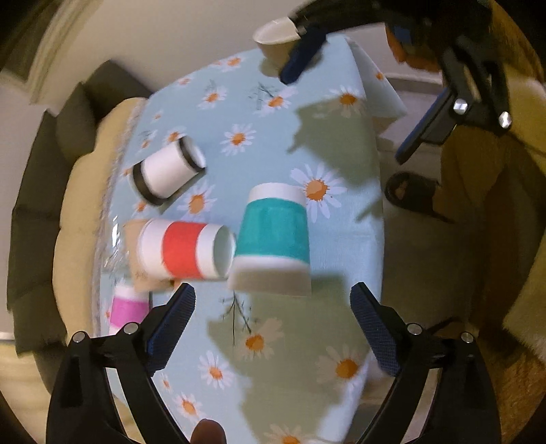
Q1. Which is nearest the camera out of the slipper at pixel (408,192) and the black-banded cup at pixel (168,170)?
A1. black-banded cup

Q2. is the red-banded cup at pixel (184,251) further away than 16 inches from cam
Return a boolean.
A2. False

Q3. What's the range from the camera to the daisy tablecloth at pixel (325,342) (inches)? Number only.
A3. 7.0

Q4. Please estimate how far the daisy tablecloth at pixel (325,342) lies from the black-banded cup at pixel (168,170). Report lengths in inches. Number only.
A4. 10.4

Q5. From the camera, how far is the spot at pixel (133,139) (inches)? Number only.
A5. 15.5

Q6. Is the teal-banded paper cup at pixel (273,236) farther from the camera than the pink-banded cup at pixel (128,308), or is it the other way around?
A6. pink-banded cup

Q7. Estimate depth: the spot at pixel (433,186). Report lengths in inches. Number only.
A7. 18.1

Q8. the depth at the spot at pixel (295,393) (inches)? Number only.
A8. 6.8

